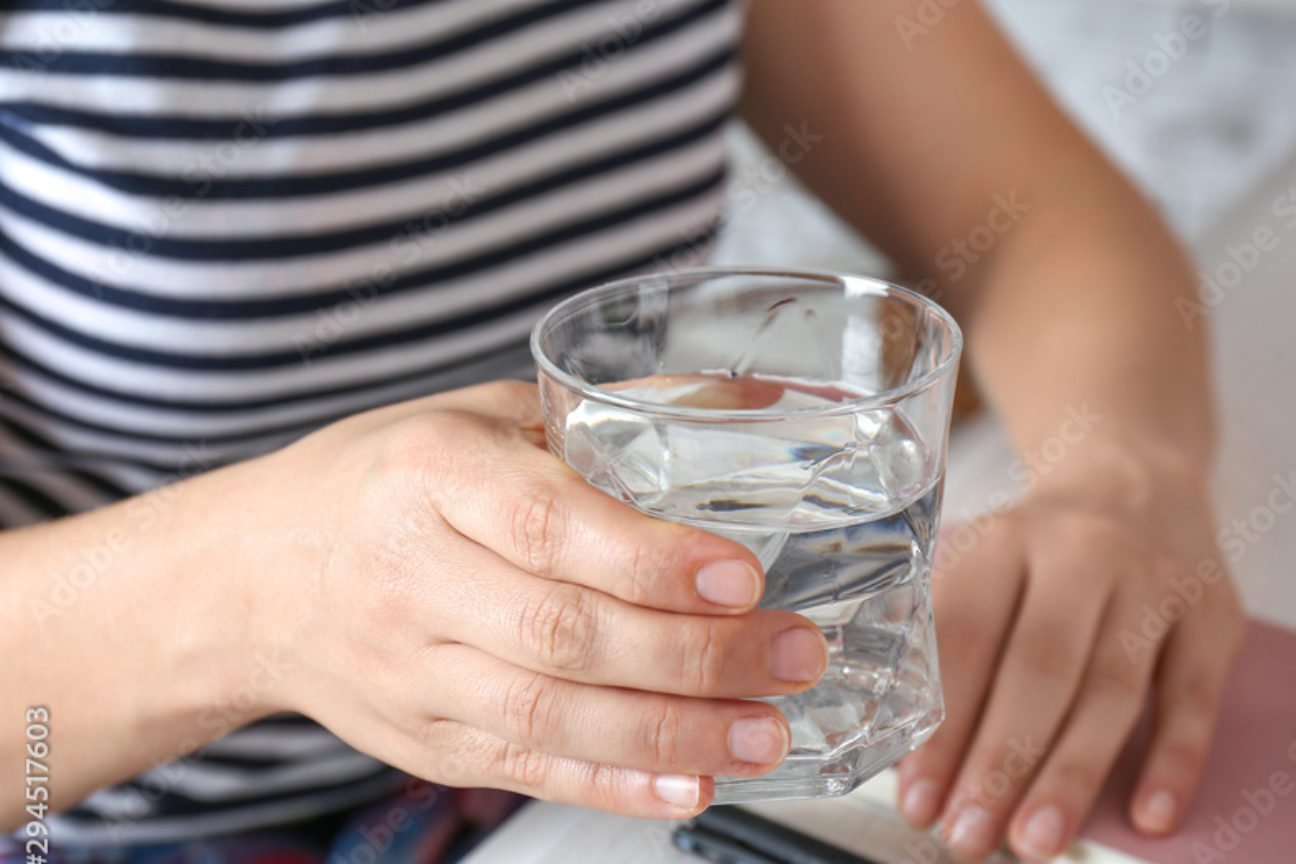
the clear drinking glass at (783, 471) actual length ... 10.2 centimeters
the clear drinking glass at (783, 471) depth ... 41.6 centimeters
